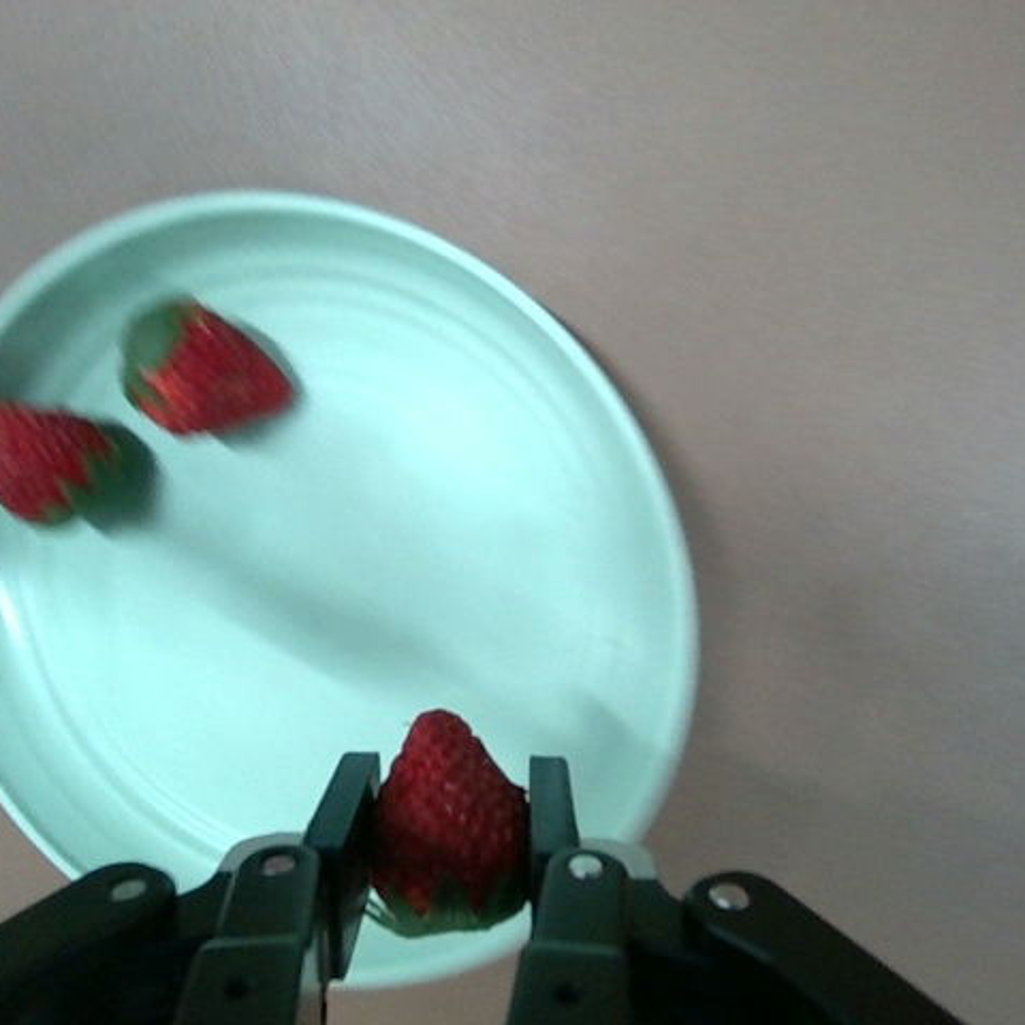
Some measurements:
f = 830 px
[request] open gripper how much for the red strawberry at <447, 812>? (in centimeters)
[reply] Approx. 2.7 cm
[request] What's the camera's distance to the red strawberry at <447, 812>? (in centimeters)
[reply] Approx. 13.8 cm
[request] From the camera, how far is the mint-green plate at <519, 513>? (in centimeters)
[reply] Approx. 20.5 cm
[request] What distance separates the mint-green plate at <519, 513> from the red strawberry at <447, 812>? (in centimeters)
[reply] Approx. 8.5 cm
